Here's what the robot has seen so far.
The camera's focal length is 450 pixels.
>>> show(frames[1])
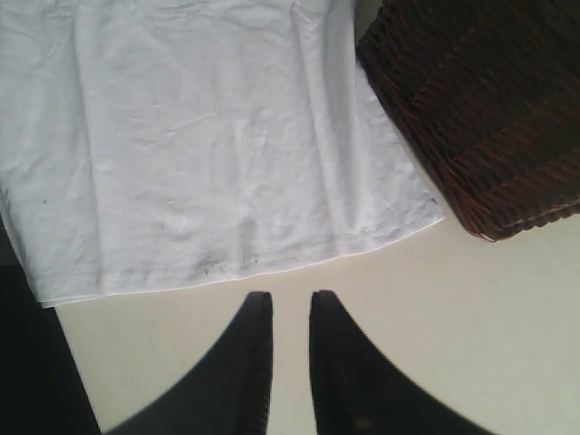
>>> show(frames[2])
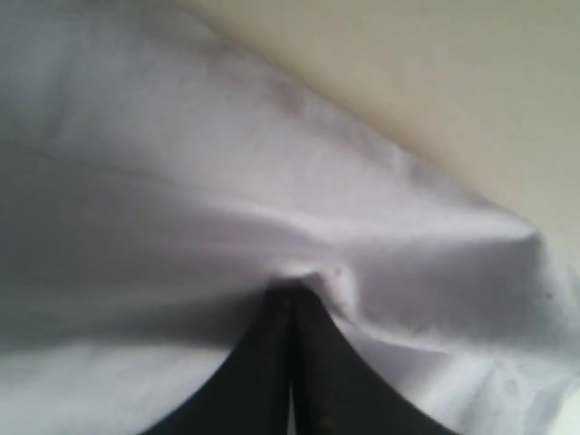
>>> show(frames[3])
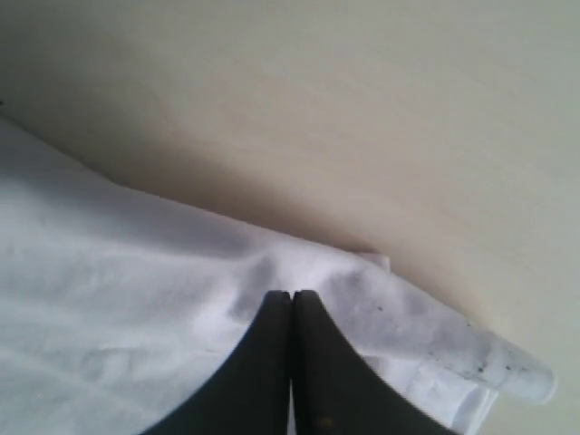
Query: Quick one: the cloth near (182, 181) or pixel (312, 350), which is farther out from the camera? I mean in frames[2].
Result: My answer is the cloth near (182, 181).
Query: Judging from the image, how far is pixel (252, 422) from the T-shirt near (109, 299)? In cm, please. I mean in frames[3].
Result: 13.6 centimeters
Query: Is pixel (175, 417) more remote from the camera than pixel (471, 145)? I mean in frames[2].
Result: nope
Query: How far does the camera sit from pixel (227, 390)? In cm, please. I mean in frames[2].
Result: 7.2 centimeters.
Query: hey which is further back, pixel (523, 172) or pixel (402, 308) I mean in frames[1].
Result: Looks like pixel (402, 308).
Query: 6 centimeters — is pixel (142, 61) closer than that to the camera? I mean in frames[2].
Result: nope
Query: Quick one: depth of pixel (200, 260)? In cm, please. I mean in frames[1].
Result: 41.3 centimeters from the camera.
